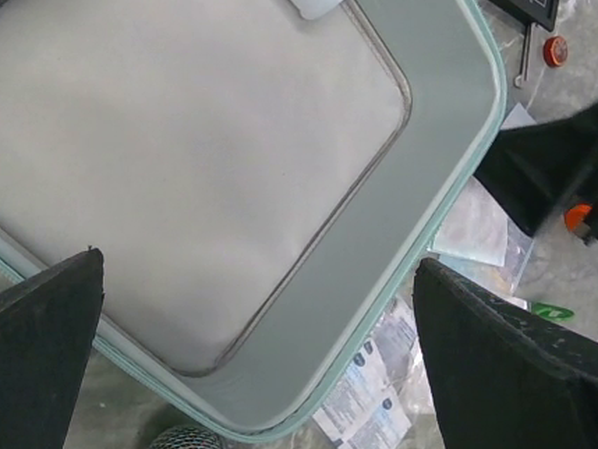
How far is point x=50, y=170 from where the picture was taken (cm)? -> 25.3
How much distance separates the camera from point x=220, y=239 (cm)? -> 30.4
Tell me if point x=67, y=328 is farther away than point x=396, y=258. -> No
Give me the depth of point x=491, y=53. Measure in cm. -> 31.0
Estimate the distance between the camera and point x=188, y=67. Measure in cm. -> 28.7
What distance is there between point x=491, y=53 and point x=188, y=67 (cm)? -> 17.0
Find the depth of point x=166, y=225. Measure in cm. -> 28.7
How far is it from point x=166, y=225 over to point x=220, y=239 (cm)? -> 3.3
